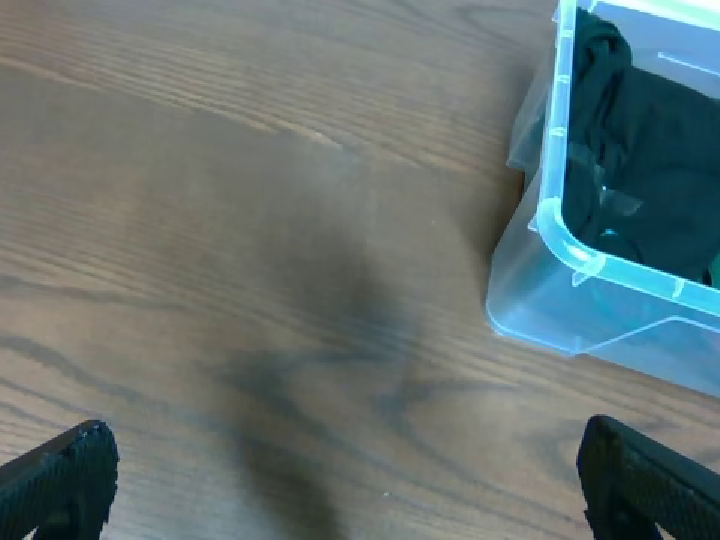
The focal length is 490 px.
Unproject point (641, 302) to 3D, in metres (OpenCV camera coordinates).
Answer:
(0.146, 0.017, 0.259)

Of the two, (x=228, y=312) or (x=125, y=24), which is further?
(x=125, y=24)

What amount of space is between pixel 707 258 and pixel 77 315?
1.337 ft

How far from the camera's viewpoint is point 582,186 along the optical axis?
31.2cm

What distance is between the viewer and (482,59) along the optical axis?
52.8 centimetres

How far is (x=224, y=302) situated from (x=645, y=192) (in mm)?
292

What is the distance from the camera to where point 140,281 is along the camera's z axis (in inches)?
13.55

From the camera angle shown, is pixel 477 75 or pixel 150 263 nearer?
pixel 150 263

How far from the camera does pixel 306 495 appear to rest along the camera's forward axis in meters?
0.297

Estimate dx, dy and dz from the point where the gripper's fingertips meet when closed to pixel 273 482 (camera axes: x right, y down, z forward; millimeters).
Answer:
(-48, 97, 203)

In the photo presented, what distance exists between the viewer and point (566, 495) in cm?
32.3

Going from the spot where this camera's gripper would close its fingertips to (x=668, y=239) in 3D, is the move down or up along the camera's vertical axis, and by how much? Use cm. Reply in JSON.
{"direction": "up", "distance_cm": 5.3}

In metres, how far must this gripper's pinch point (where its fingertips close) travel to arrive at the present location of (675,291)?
0.220

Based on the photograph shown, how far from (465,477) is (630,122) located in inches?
9.88

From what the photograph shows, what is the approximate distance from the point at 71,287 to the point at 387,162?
0.272 metres

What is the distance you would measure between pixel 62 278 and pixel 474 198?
0.333m

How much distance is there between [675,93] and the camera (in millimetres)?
308

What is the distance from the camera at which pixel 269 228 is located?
38.3 centimetres

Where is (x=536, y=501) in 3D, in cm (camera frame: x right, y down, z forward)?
(11.4, 15.0, 31.8)

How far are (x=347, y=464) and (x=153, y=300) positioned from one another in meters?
0.174

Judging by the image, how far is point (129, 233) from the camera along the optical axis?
1.182 feet

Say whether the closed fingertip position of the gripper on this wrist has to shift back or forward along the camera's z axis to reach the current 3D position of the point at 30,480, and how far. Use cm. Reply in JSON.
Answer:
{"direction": "back", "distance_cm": 2.7}

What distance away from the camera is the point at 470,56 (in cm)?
52.7

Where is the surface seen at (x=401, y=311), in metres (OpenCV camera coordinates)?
(0.030, 0.031, 0.368)

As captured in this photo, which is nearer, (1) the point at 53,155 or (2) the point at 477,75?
(1) the point at 53,155
